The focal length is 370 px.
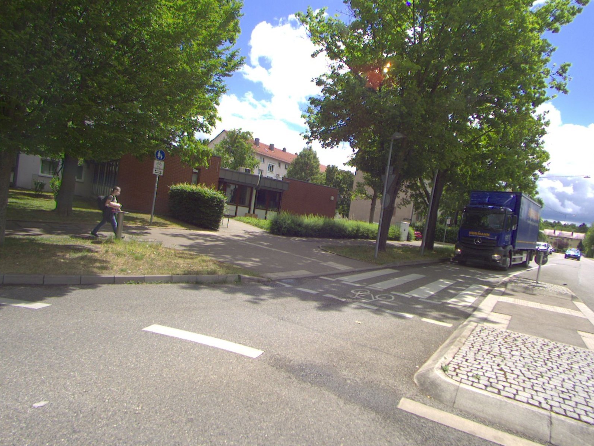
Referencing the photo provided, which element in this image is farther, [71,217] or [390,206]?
[390,206]

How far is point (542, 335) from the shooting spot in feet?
21.0

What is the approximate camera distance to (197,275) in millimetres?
7445

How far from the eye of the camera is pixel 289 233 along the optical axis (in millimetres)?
20399

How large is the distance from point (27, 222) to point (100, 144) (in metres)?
5.91

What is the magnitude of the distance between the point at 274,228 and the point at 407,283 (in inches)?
411

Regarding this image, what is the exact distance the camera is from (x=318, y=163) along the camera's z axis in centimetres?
6720

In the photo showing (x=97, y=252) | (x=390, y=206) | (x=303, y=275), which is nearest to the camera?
(x=97, y=252)

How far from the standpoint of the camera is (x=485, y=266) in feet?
65.2

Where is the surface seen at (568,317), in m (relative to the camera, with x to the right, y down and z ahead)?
(6.11, 2.06, 8.06)

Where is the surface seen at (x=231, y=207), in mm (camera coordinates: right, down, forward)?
(-4756, -1051, 26972)

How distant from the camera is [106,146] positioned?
26.8ft

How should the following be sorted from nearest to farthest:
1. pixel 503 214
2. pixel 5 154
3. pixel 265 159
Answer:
pixel 5 154 → pixel 503 214 → pixel 265 159

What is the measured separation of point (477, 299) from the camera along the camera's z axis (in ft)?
30.7

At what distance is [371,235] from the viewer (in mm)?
28011

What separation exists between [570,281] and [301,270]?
13912 millimetres

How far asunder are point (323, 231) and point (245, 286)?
1554 cm

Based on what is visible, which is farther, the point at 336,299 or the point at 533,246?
the point at 533,246

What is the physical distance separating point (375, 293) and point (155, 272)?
4.89 m

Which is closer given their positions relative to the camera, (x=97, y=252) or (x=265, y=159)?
(x=97, y=252)

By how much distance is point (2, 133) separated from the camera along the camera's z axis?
616 centimetres

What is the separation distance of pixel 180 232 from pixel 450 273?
1080 cm

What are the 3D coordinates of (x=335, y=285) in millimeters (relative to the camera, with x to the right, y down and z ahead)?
(958, 1512, 9140)
